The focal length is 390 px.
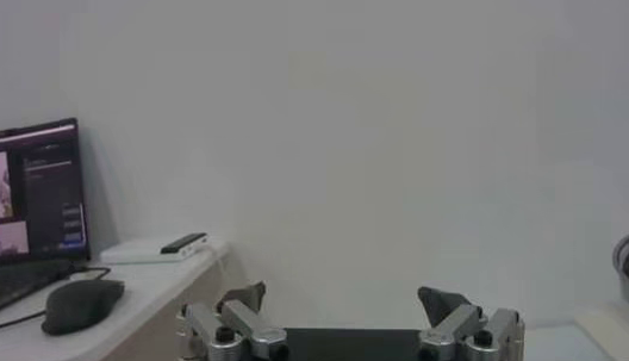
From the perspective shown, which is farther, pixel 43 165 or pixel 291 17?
pixel 43 165

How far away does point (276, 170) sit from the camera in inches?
25.89

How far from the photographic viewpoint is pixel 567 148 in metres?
0.566

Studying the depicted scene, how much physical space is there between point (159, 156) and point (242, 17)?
0.903 feet

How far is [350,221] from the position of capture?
643 mm

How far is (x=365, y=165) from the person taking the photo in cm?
62.8

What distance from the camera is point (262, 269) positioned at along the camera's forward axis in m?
0.685

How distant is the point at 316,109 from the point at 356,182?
0.442 feet

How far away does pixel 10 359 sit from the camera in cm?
37.9

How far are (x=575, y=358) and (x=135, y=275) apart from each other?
2.066ft

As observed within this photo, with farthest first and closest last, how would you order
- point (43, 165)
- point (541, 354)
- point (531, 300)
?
point (43, 165) > point (531, 300) > point (541, 354)

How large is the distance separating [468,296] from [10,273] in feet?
2.495

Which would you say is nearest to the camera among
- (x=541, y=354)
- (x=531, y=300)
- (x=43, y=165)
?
(x=541, y=354)

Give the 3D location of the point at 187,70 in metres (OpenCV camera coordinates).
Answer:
(-0.211, -0.182, 0.667)

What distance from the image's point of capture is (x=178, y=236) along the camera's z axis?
0.689 metres

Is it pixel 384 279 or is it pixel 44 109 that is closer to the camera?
pixel 384 279

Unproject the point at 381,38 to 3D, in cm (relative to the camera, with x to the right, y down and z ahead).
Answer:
(10.3, -21.5, 60.0)

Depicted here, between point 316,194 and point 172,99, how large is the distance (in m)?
0.294

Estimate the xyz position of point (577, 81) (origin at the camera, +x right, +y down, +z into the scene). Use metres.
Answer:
(0.380, -0.143, 0.553)

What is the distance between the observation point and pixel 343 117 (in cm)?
62.5

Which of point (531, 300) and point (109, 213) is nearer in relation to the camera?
point (531, 300)

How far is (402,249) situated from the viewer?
2.074 ft

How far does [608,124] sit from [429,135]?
0.831 ft
